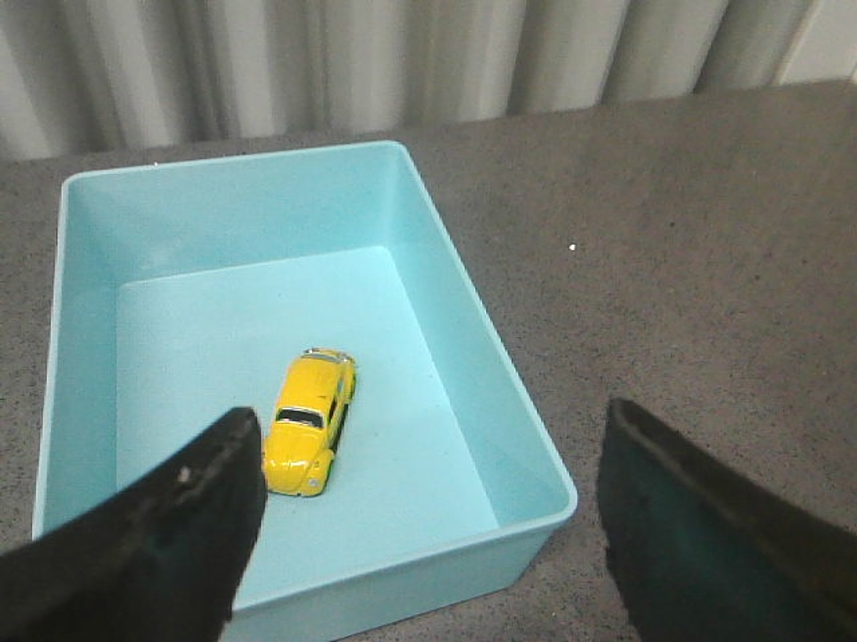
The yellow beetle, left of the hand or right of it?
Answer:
left
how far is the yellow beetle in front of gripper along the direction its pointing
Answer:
10.8 in
